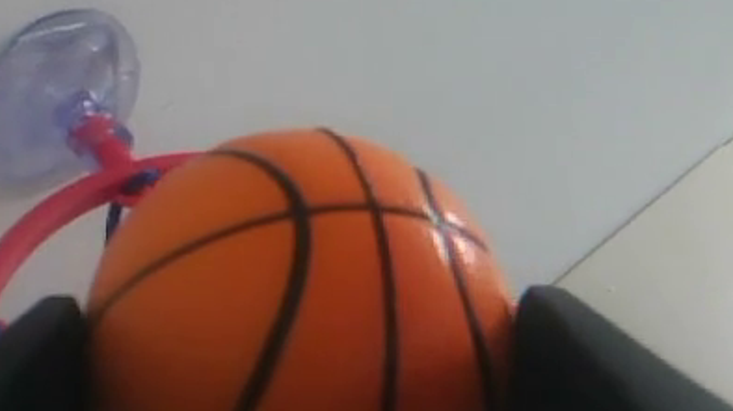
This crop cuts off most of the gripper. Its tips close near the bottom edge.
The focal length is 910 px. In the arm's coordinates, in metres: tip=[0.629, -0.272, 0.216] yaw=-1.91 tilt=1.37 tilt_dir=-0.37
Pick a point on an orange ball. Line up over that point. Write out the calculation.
Orange ball: pixel (300, 354)
Spot straight below the gripper: (312, 398)
Error right in the image ≈ -0.004 m
Error up in the image ≈ -0.010 m, ignoring height (the point only appears above the landing spot because of the viewpoint)
Image right, in the arm's axes = (cos(yaw), sin(yaw)) = (cos(-1.91), sin(-1.91)) = (-0.333, -0.943)
Image up, in the arm's axes = (-sin(yaw), cos(yaw)) = (0.943, -0.333)
Move = error right × image right + error up × image up = -0.004 × (-0.333, -0.943) + (-0.010) × (0.943, -0.333) = (-0.008, 0.007) m
Target = tip + move = (0.629, -0.272) + (-0.008, 0.007) = (0.621, -0.265) m
Distance to move = √((-0.008)² + 0.007²) = 0.011 m
Already lined up (within 0.02 m)? 0.011 < 0.02, so yes
